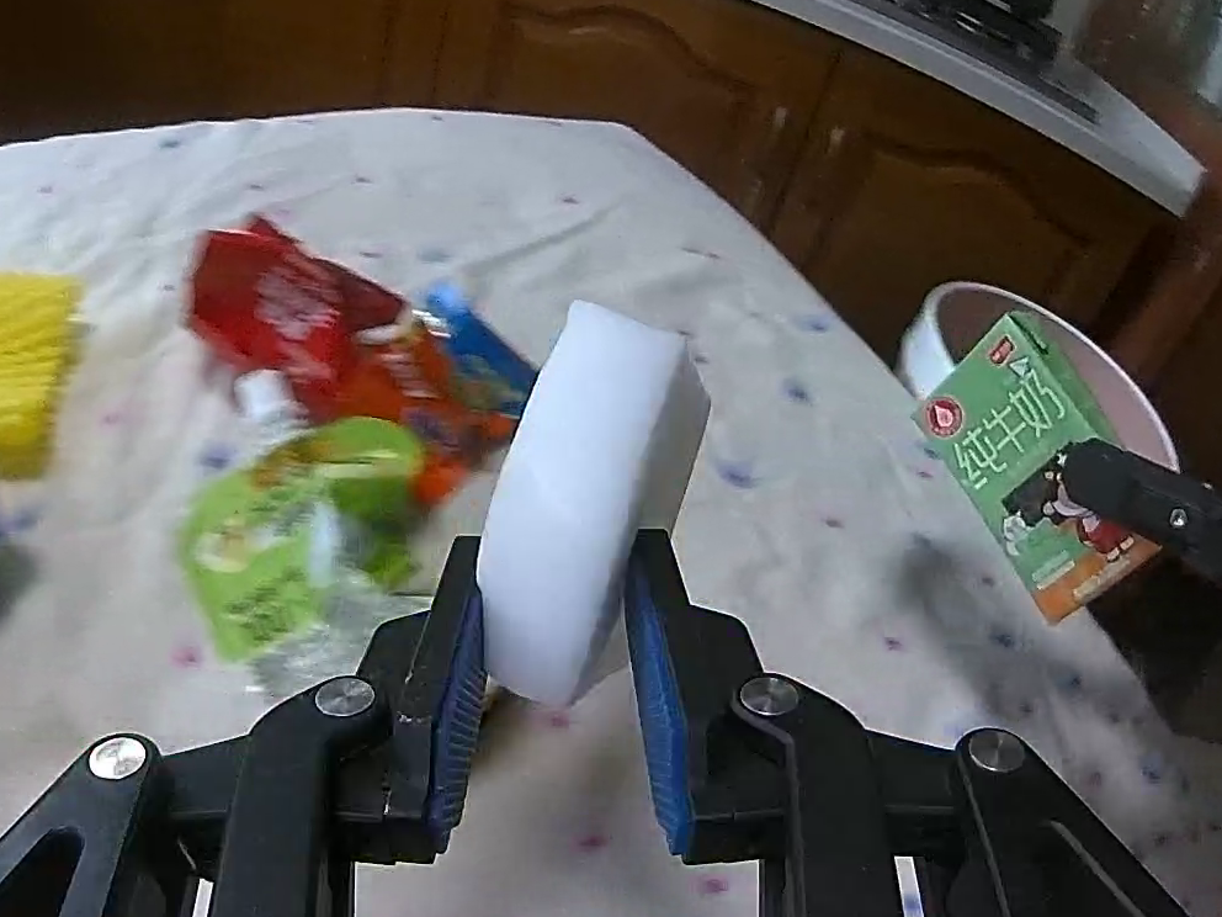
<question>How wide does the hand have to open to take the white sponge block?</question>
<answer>20 millimeters.</answer>
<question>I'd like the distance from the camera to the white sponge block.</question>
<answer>100 millimeters.</answer>
